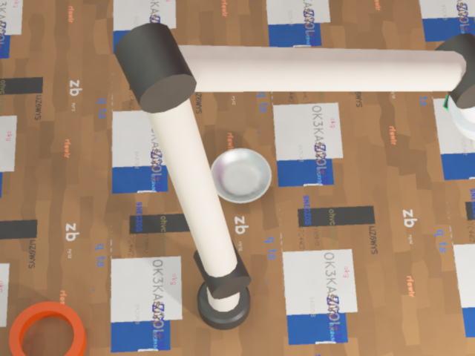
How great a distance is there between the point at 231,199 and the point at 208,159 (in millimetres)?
82

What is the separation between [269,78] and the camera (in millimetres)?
1131

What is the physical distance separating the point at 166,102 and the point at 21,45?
0.86m

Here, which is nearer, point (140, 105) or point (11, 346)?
point (140, 105)

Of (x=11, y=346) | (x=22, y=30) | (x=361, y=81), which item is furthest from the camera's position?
(x=22, y=30)

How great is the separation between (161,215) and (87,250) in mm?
120

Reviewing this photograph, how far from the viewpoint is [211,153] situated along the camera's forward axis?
70.56 inches

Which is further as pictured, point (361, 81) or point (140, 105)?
point (361, 81)

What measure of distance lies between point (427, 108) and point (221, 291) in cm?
49.3

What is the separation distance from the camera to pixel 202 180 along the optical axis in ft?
4.17

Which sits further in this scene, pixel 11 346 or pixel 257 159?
pixel 257 159

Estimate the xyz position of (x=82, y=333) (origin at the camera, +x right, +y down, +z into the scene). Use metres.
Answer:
(-0.214, 0.214, 1.637)

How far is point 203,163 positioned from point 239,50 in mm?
173

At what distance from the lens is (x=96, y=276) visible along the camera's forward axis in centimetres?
170.2

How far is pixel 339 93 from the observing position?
6.034ft

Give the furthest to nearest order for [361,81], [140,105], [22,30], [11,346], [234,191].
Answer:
[22,30], [234,191], [11,346], [361,81], [140,105]

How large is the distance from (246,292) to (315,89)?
0.54 m

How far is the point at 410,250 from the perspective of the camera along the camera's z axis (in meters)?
1.72

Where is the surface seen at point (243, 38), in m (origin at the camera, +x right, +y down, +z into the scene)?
(0.010, -0.222, 1.888)

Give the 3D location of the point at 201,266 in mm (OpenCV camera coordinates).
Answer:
(-47, 115, 1545)

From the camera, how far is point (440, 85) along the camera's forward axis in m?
1.26

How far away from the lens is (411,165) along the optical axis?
1.78m

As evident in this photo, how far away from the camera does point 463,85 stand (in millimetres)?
1263
